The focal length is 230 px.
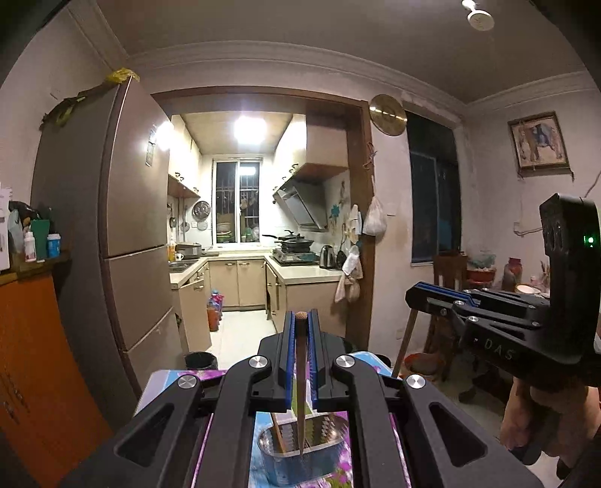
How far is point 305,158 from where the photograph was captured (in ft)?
5.412

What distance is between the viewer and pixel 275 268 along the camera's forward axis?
2099 millimetres

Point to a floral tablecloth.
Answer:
[169,379]

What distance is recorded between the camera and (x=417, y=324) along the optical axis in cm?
176.1

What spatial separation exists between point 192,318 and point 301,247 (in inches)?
49.42

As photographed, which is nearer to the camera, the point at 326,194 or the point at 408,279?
the point at 408,279

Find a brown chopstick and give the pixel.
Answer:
(301, 383)

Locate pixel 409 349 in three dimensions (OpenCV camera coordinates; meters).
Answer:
(0.983, 0.842, 1.785)

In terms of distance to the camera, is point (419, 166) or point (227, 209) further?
point (227, 209)

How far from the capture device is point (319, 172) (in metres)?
1.976

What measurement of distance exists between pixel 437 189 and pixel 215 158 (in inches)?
121.34

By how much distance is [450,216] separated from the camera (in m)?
1.865

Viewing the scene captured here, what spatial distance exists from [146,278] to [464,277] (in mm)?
2349

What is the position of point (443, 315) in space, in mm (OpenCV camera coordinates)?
(101, 42, 137)

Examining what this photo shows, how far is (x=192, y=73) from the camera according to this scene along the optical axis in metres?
1.086

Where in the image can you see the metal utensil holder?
(327, 456)

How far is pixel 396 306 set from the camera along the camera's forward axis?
166.3 centimetres

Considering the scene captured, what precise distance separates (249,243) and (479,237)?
3.141m

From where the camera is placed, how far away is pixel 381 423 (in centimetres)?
4.7

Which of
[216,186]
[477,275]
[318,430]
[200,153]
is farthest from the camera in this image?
[216,186]
